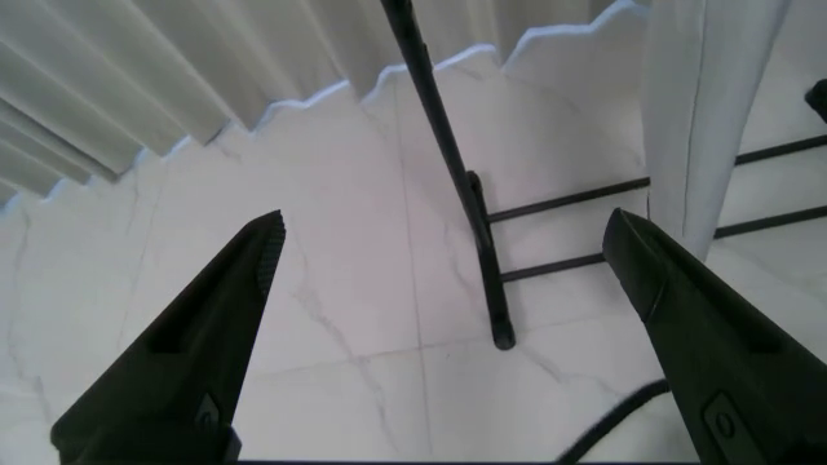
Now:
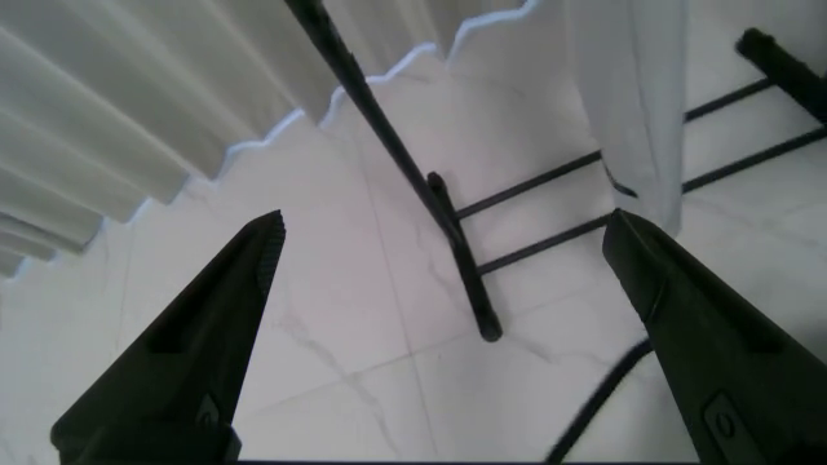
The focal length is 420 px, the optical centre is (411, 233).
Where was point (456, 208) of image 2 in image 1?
[489, 211]
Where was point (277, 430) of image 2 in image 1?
[276, 396]
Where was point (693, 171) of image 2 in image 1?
[732, 217]
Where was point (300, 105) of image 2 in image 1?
[347, 76]
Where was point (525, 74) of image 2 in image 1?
[580, 89]
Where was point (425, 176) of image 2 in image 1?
[466, 173]
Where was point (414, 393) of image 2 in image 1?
[417, 385]
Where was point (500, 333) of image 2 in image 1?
[513, 343]
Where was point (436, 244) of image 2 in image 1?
[462, 244]
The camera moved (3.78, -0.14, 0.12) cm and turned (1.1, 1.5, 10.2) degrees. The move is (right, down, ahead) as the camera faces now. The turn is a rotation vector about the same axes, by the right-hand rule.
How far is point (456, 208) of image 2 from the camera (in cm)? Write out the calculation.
In image 1: (489, 211)
Lens distortion: small
Without the rotation = (489, 211) rotated by (-1.1, -1.5, -10.2) degrees = (473, 207)
Disparity in x = 473 - 456 = 17 px
Pixels from centre = 473 - 411 = 62 px
Depth = (focal length × move right - pixels from centre × move ahead) / disparity = (420 × 3.78 - 62 × 0.12) / 17 = (1587.6 - 7.44) / 17 = 1580.16 / 17 = 93.0 cm
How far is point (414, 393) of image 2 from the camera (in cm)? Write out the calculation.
In image 1: (417, 385)
Lens distortion: small
Without the rotation = (417, 385) rotated by (-1.1, -1.5, -10.2) degrees = (434, 391)
Disparity in x = 434 - 414 = 20 px
Pixels from centre = 434 - 411 = 23 px
Depth = (focal length × move right - pixels from centre × move ahead) / disparity = (420 × 3.78 - 23 × 0.12) / 20 = (1587.6 - 2.76) / 20 = 1584.84 / 20 = 79.2 cm
